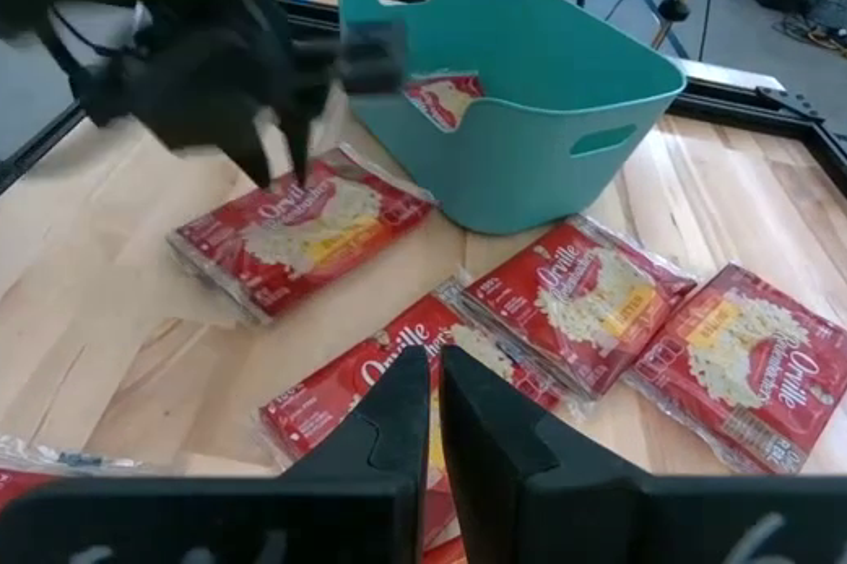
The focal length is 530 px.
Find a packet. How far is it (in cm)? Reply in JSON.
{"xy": [581, 296], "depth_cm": 35.6}
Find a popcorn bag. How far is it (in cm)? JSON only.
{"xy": [747, 368], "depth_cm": 33.1}
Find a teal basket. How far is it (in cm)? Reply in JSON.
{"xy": [581, 86], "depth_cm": 46.8}
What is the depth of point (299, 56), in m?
0.28
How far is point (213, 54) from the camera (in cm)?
22.9
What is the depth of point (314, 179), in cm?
42.4
